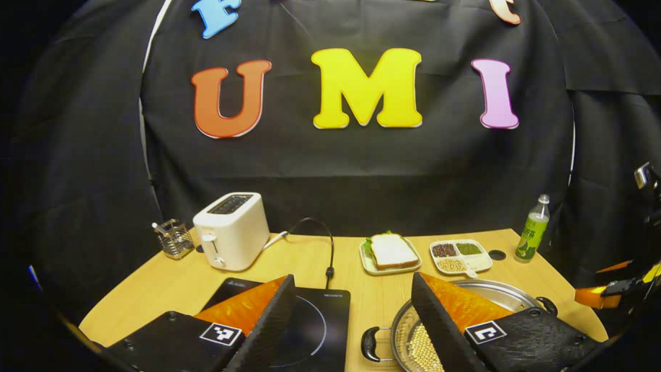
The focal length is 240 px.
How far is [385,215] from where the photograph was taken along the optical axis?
73.7 cm

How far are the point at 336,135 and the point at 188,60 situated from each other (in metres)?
0.686

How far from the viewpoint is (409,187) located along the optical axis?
2.300 ft

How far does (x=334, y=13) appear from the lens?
0.551 metres

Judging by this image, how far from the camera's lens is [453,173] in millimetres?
671

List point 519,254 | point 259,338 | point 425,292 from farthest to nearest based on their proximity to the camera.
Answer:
point 519,254
point 425,292
point 259,338

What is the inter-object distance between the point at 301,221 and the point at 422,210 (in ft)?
1.336

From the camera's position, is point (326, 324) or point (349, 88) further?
point (349, 88)

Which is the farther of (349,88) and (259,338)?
(349,88)

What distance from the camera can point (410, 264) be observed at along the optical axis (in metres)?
0.479

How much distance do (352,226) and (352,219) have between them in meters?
0.027

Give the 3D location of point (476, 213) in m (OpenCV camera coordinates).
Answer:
(0.518, 0.115, 0.702)

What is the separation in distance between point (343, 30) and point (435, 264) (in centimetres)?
81.5

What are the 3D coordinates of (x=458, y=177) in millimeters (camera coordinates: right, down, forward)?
(417, -30, 673)

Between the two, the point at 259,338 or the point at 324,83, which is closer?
the point at 259,338

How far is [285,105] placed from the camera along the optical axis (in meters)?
0.668

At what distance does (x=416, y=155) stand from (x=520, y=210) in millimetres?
486

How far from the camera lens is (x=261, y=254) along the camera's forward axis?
0.591m

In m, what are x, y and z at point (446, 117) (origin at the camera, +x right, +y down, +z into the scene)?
(0.357, -0.242, 0.621)

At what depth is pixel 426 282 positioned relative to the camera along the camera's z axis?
0.420 ft

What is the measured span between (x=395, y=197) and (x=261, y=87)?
59.2 cm

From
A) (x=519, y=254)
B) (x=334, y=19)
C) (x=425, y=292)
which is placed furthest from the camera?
(x=334, y=19)

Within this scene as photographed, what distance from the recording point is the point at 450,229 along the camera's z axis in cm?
73.3
